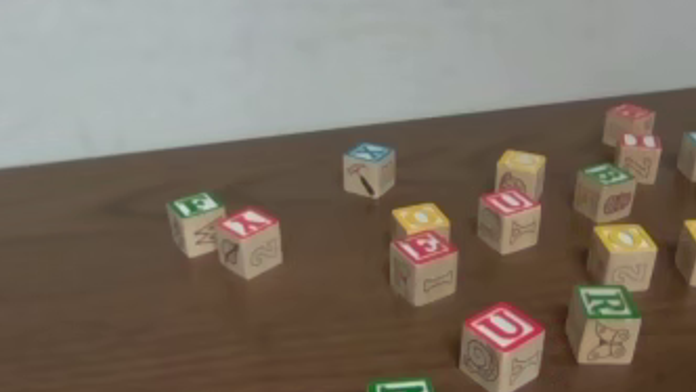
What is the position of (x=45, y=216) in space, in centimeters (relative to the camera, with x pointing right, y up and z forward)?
(-22.3, -1.6, 50.8)

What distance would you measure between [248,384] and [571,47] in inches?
18.83

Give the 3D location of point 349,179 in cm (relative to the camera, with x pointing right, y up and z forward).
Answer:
(0.1, 1.2, 52.1)

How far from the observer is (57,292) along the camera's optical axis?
1.385ft

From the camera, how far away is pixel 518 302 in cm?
39.7

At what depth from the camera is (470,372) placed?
13.38 inches

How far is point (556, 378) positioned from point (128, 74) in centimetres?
42.1

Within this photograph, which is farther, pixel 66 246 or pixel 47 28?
pixel 47 28

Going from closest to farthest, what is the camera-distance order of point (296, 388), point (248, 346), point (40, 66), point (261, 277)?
point (296, 388), point (248, 346), point (261, 277), point (40, 66)

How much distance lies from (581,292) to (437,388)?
9.2 cm

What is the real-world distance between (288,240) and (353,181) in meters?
0.08

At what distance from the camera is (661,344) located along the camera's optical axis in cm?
36.1

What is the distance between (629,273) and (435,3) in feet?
1.04

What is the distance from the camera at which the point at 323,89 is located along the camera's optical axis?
622 millimetres

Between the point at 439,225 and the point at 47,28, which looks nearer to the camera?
the point at 439,225

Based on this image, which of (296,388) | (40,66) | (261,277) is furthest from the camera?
(40,66)

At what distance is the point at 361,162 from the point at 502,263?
0.13m

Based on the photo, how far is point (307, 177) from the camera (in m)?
0.55

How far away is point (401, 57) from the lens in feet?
2.05

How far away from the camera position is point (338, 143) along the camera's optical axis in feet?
2.00

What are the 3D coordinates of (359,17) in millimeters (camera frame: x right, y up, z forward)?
(11, 154, 600)

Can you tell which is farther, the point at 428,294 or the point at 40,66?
the point at 40,66

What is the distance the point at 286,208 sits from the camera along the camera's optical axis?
1.666 ft
